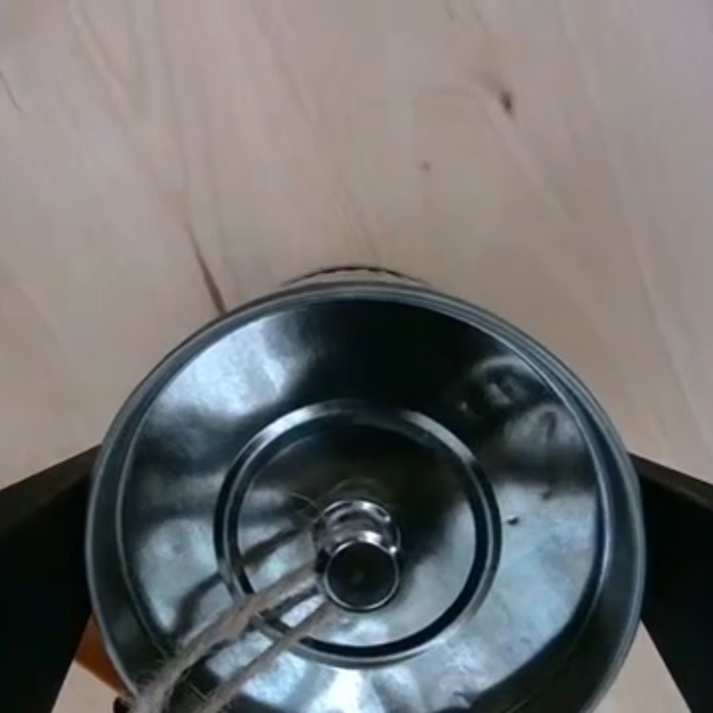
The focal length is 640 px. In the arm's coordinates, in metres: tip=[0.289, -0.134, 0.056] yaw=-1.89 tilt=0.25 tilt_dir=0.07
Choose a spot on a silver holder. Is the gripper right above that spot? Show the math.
Silver holder: at (363, 496)
Going straight down, the gripper lands at: (356, 474)
Offset right in the image ≈ 0.002 m
Offset up in the image ≈ 0.004 m
Image right, in the arm's axes = (cos(yaw), sin(yaw)) = (cos(-1.89), sin(-1.89)) = (-0.314, -0.949)
Image up, in the arm's axes = (-sin(yaw), cos(yaw)) = (0.949, -0.314)
Move = offset right × image right + offset up × image up = 0.002 × (-0.314, -0.949) + 0.004 × (0.949, -0.314) = (0.003, -0.003) m
New position = tip + move = (0.289, -0.134) + (0.003, -0.003) = (0.292, -0.137) m
Length of the move = √(0.003² + (-0.003)²) = 0.004 m
Lined up (within 0.02 m)? 0.004 < 0.02, so yes
